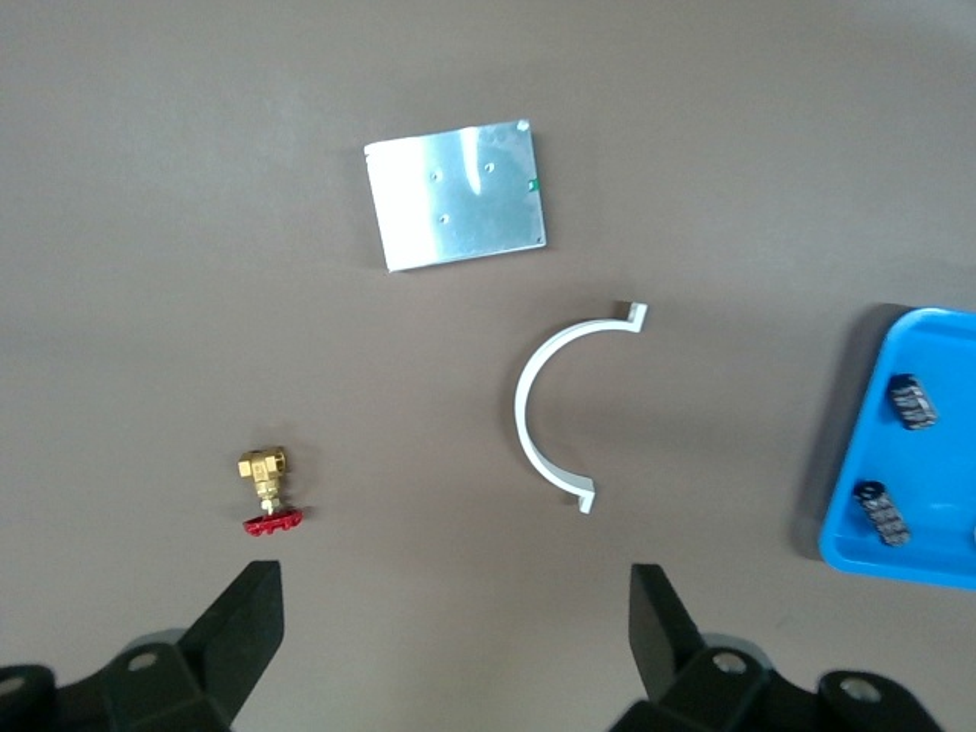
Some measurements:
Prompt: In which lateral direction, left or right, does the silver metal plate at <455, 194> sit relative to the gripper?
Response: left

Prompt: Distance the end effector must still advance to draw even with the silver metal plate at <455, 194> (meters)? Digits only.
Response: 0.322

